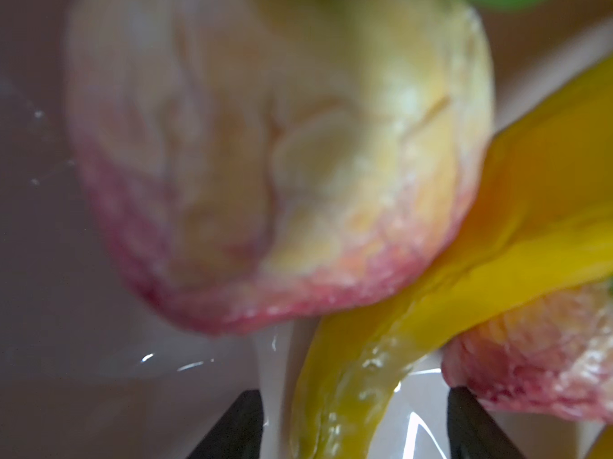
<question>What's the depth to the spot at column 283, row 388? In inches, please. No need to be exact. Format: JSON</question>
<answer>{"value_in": 4}</answer>
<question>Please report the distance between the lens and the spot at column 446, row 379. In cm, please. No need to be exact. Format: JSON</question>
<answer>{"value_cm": 9}</answer>
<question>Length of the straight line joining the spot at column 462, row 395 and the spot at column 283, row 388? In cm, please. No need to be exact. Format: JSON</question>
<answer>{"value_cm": 6}</answer>
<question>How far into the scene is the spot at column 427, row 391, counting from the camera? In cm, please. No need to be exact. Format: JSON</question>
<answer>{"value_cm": 11}</answer>
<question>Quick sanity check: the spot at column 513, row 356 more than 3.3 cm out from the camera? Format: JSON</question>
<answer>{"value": true}</answer>
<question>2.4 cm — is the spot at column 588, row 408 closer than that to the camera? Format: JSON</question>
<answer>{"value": false}</answer>
